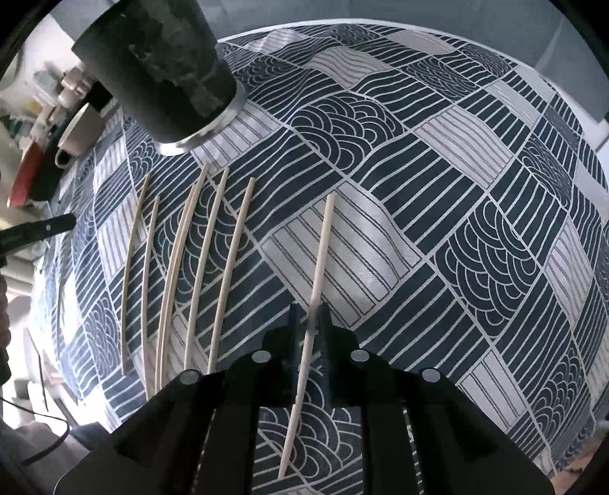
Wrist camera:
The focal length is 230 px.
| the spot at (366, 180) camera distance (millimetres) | 146 |
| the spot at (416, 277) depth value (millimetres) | 125 |
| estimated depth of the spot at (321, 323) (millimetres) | 105 |
